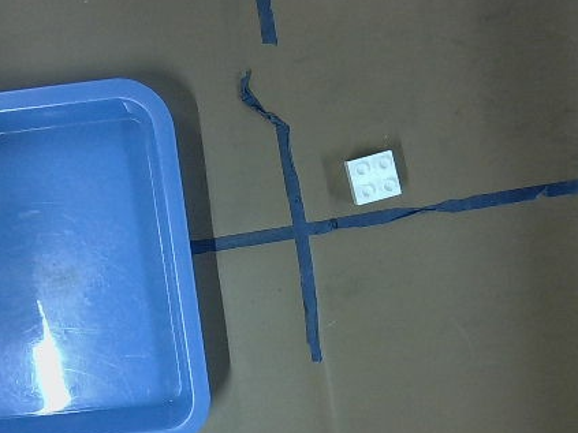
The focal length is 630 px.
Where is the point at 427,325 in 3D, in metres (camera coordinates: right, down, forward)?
(0.104, 0.083, 0.478)

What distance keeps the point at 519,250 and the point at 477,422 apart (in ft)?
0.45

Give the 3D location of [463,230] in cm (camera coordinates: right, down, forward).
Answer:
(12.9, 1.0, 47.0)

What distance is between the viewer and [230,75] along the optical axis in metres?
0.45

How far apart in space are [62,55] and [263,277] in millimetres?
215

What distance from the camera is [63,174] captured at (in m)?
0.46

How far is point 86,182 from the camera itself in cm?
45.8

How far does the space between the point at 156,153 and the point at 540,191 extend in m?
0.28

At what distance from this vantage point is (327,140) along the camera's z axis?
1.510ft

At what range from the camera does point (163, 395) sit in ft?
1.57

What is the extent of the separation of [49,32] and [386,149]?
0.828 feet

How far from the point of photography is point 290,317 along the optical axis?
1.557ft

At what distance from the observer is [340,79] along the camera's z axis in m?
0.46

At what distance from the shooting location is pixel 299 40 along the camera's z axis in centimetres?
45.1

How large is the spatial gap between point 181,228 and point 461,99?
0.22 m

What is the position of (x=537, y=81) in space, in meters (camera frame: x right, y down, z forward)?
(0.176, -0.096, 0.459)

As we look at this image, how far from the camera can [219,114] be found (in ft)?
1.50

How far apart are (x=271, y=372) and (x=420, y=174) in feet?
0.61
